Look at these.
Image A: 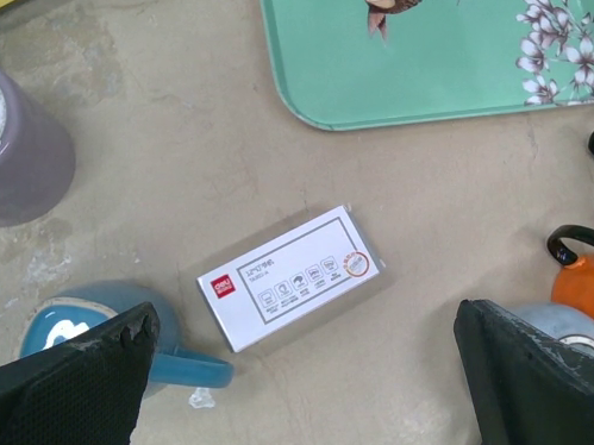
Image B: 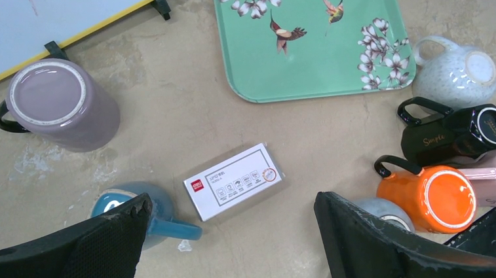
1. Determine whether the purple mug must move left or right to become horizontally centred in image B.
Right
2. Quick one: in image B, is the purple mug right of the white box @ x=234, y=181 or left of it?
Left
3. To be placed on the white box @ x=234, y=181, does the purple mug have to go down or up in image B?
Down
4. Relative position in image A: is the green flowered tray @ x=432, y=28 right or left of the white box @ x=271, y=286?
Right
